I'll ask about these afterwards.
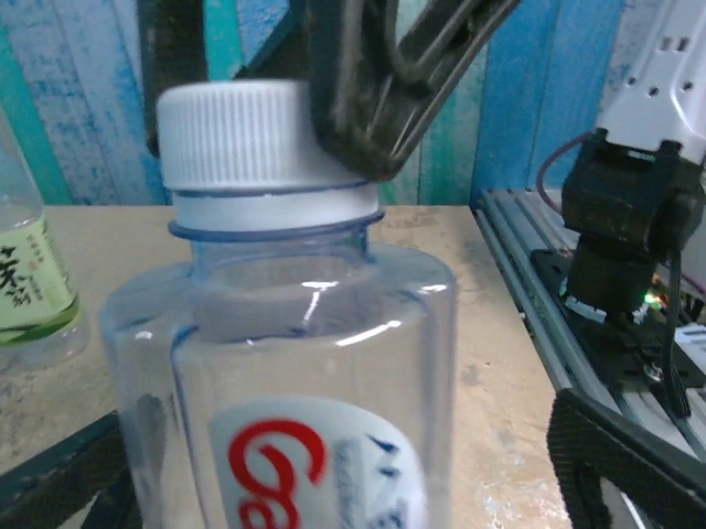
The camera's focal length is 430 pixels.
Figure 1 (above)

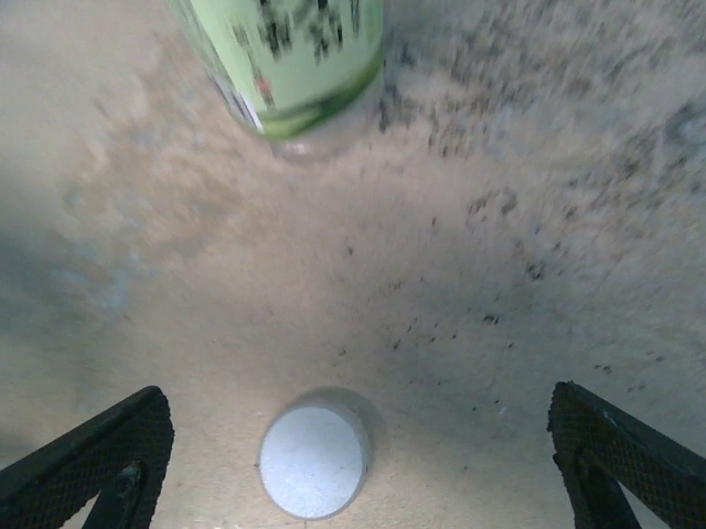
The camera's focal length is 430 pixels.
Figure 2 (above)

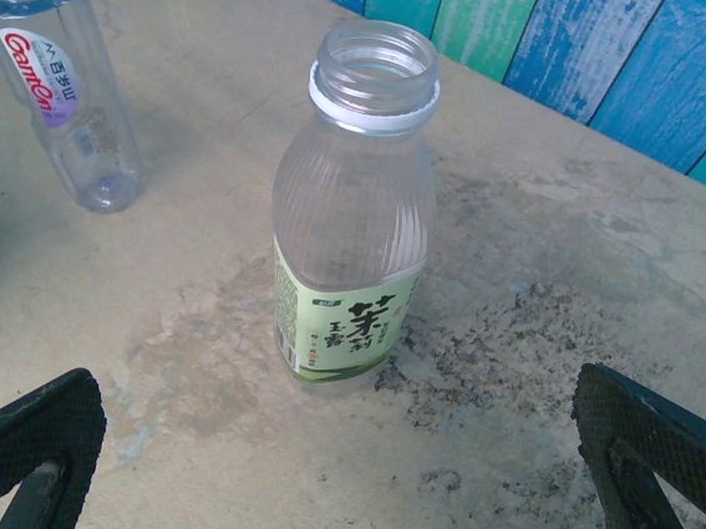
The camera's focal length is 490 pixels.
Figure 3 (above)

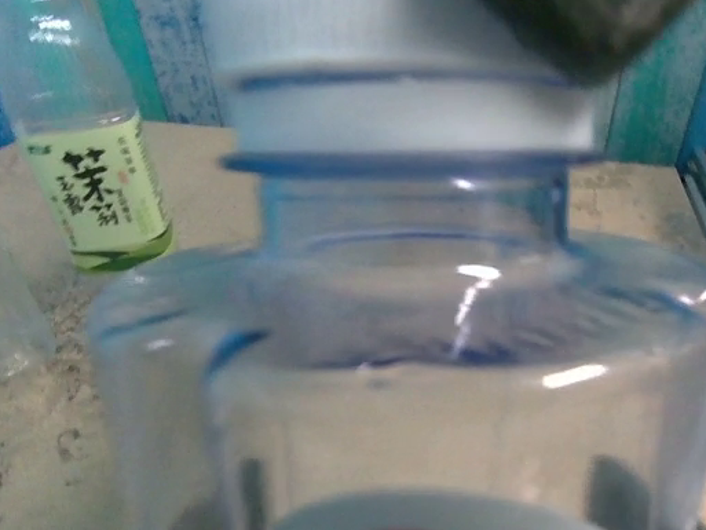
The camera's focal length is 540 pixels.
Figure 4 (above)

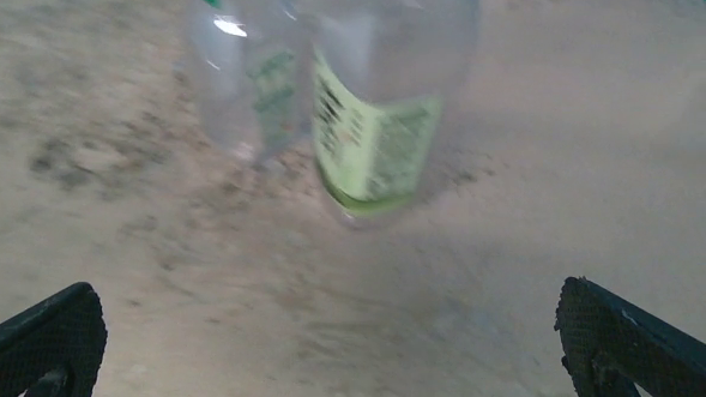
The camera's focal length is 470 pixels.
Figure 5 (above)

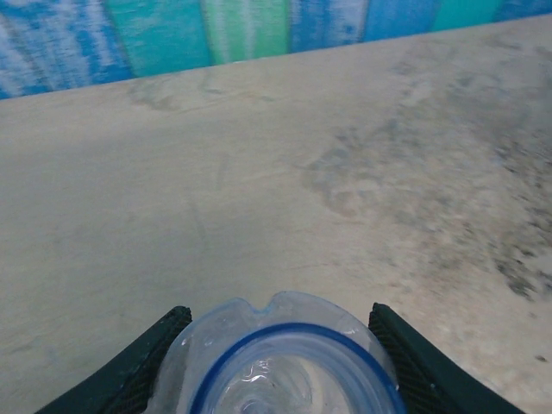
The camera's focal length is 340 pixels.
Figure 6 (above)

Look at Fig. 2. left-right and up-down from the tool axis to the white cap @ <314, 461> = 0.6 inches to the left; 2.3 inches down
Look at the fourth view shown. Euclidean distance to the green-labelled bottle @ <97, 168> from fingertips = 11.4 inches
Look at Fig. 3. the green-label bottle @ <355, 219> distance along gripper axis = 3.1 inches
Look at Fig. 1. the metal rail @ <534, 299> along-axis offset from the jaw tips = 11.3 inches
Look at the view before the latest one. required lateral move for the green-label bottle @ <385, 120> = right
